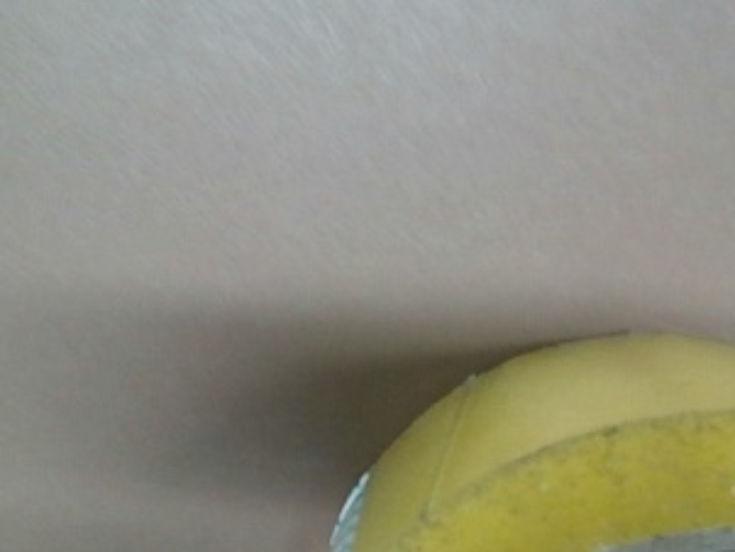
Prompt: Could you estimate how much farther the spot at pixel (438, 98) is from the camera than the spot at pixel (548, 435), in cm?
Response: Roughly 4.4 cm.

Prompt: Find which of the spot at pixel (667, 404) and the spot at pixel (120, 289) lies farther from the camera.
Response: The spot at pixel (120, 289).

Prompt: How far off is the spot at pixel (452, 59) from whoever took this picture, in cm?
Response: Roughly 14.4 cm.

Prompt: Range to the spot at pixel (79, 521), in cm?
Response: Roughly 15.7 cm.

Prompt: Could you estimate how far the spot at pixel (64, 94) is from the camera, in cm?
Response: Roughly 14.9 cm.

